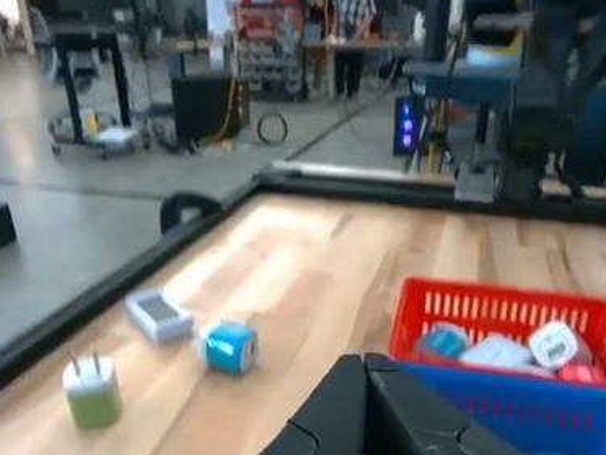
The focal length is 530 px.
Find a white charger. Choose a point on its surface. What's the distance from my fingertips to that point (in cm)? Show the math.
Where the fingertips would meet: at (363, 374), depth ~ 11.0 cm
White charger: at (557, 344), depth ~ 35.2 cm
Forward = object depth - fingertip depth = 35.2 - 11.0 = 24.2 cm
Right of the fingertips ~ 15.3 cm
Down from the fingertips ~ 2.3 cm
Total distance = sqrt(forward**2 + right**2 + down**2) = sqrt(24.2**2 + 15.3**2 + 2.3**2) = 28.7 cm
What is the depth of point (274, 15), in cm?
479.2
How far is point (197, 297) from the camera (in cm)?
49.4
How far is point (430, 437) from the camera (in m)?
0.07
